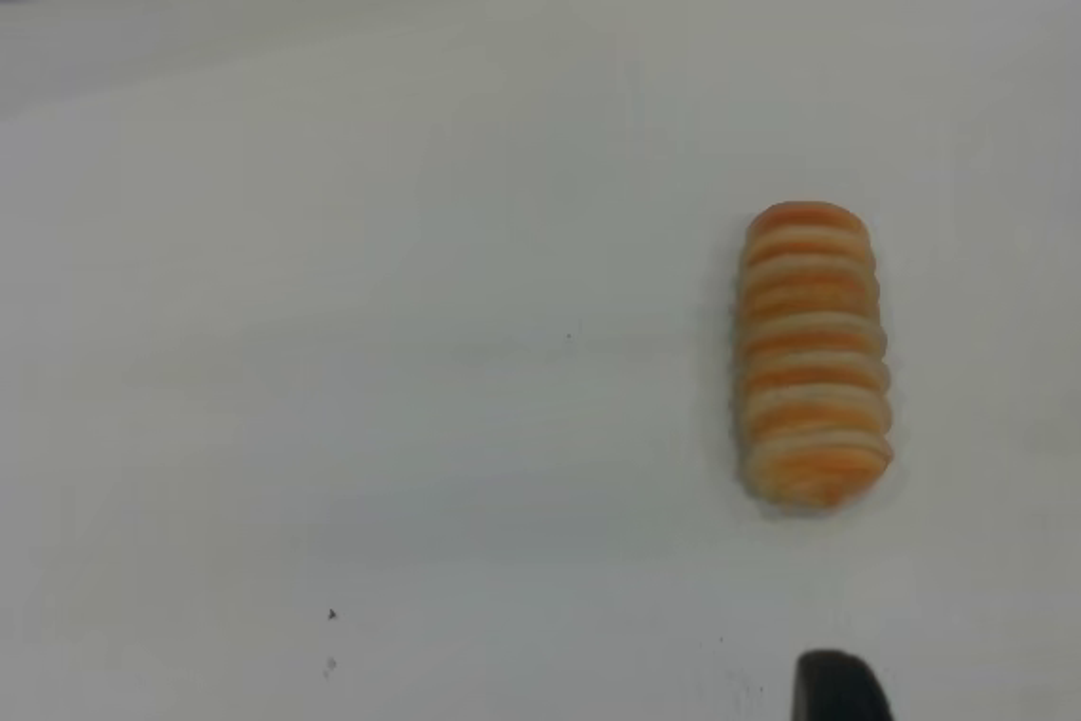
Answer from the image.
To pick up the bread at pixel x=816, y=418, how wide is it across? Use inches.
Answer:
2.4 in.
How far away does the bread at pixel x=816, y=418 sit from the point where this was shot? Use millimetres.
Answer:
474 mm.
